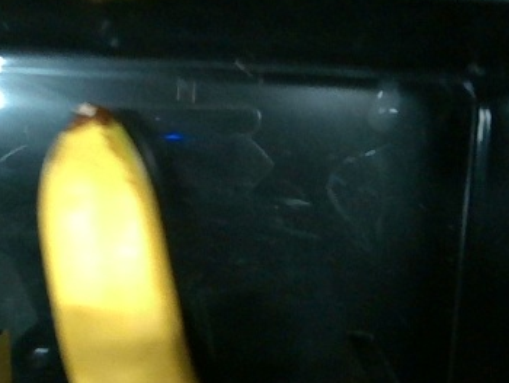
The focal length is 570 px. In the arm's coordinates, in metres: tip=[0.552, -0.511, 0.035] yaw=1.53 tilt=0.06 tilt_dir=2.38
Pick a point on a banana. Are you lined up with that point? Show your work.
Banana: pixel (112, 305)
Spot straight below the gripper: (176, 359)
Error right in the image ≈ -0.017 m
Error up in the image ≈ 0.018 m
Image right, in the arm's axes = (cos(yaw), sin(yaw)) = (cos(1.53), sin(1.53)) = (0.041, 0.999)
Image up, in the arm's axes = (-sin(yaw), cos(yaw)) = (-0.999, 0.041)
Move = error right * image right + error up * image up = -0.017 * (0.041, 0.999) + 0.018 * (-0.999, 0.041) = (-0.019, -0.016) m
Goal = tip + move = (0.552, -0.511) + (-0.019, -0.016) = (0.533, -0.527) m
Length of the move = sqrt((-0.019)^2 + (-0.016)^2) = 0.025 m
Lined up (within 0.02 m)? 0.025 >= 0.02, so no
